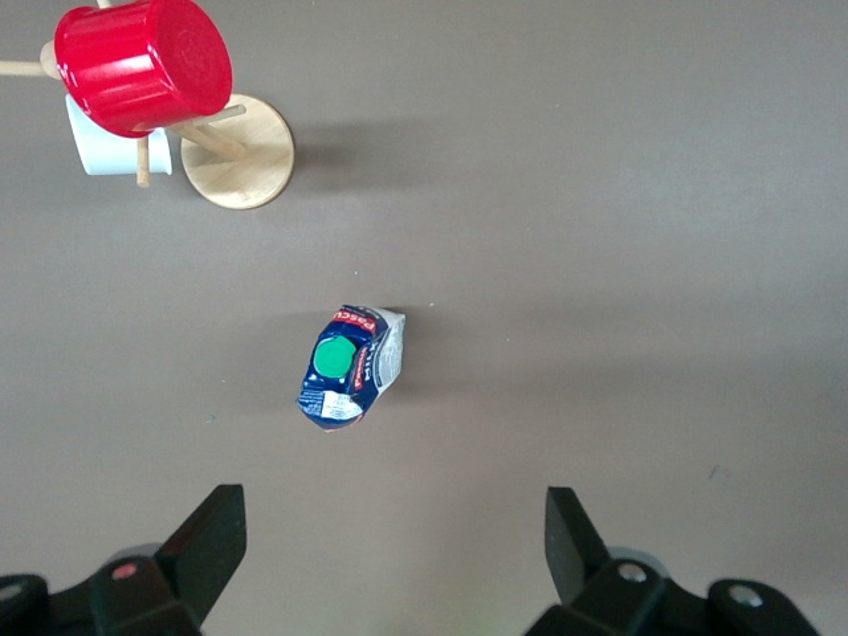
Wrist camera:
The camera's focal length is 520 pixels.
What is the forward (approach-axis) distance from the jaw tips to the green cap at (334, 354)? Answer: About 262 mm.
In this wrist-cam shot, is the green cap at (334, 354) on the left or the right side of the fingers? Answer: Left.
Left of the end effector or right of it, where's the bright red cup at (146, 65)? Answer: Left.
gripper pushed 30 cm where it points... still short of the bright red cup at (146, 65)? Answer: No.
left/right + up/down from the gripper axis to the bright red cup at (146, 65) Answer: Left by 147 mm, then up by 195 mm.
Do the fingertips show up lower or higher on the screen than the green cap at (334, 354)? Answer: Lower.
